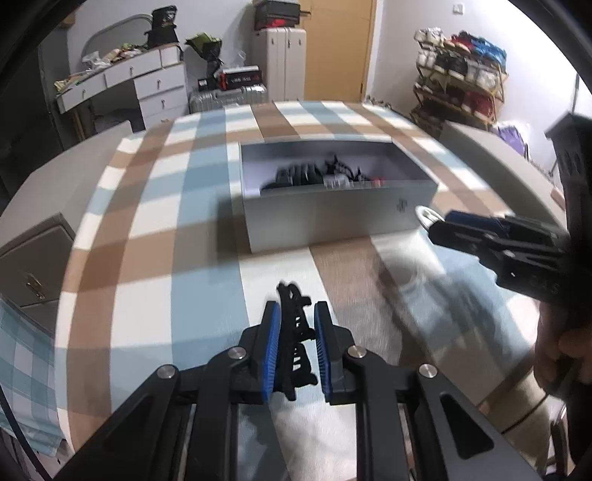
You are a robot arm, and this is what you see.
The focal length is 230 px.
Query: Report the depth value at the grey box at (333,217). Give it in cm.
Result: 19.2
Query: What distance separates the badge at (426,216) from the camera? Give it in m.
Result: 0.171
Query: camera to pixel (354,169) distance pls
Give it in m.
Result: 0.274
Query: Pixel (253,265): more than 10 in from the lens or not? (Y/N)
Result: N
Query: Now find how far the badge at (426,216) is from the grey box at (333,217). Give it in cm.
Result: 8.0
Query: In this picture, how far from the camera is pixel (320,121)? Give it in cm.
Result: 44.7
